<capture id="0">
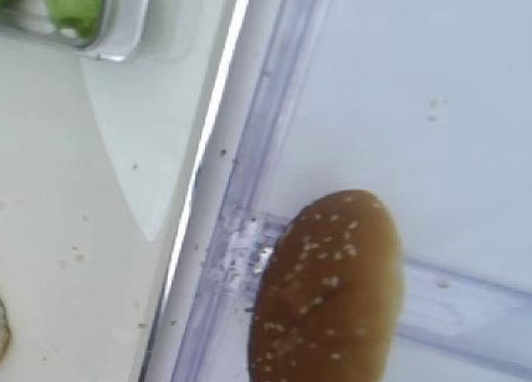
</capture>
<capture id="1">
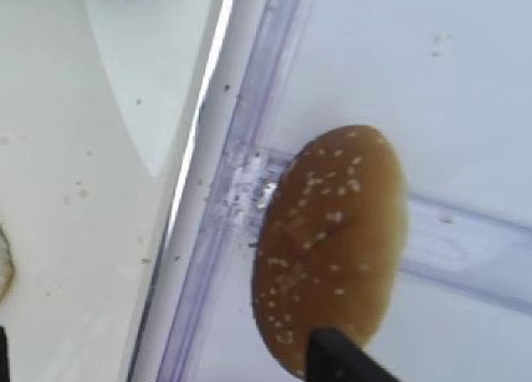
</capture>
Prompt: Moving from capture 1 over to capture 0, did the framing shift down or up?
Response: up

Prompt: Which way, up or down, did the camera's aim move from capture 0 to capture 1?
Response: down

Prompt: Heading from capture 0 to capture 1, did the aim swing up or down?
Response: down

